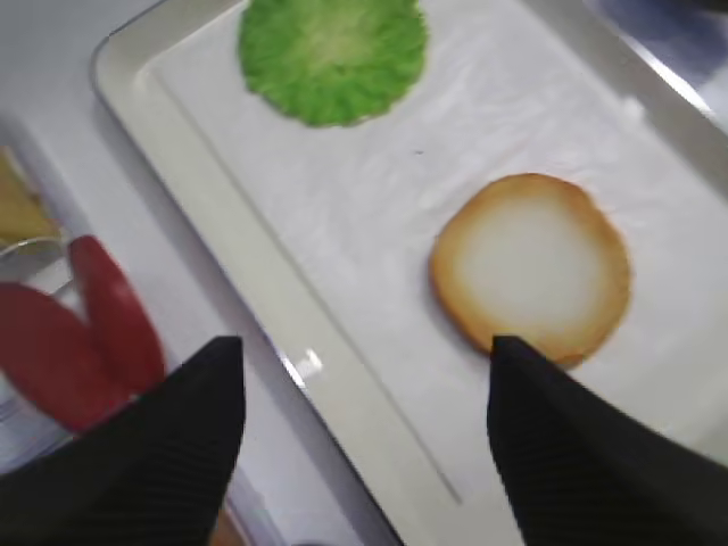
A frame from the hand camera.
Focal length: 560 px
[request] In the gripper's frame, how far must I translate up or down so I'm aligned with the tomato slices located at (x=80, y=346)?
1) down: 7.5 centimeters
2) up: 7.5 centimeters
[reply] 1) down: 7.5 centimeters
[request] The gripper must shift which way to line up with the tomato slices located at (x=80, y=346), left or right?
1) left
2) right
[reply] 1) left
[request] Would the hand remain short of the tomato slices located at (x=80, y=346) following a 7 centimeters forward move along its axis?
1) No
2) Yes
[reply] 2) Yes
